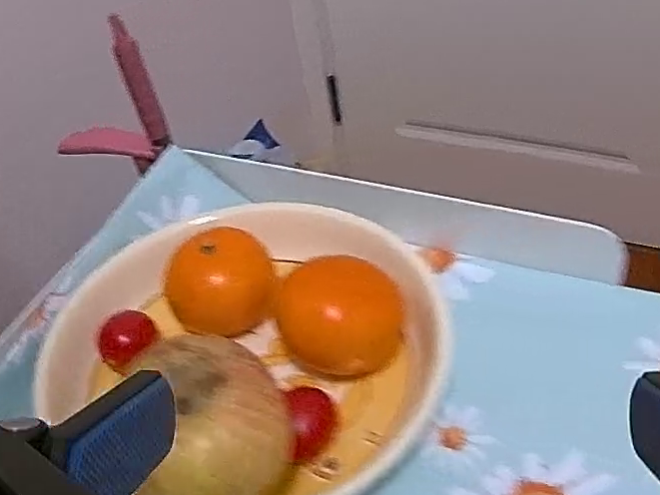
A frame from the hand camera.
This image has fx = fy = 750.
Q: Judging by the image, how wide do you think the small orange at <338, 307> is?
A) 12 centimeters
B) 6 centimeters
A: B) 6 centimeters
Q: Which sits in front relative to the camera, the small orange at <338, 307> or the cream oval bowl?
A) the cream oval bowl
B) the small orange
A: B) the small orange
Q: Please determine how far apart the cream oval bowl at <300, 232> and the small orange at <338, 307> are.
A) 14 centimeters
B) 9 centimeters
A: B) 9 centimeters
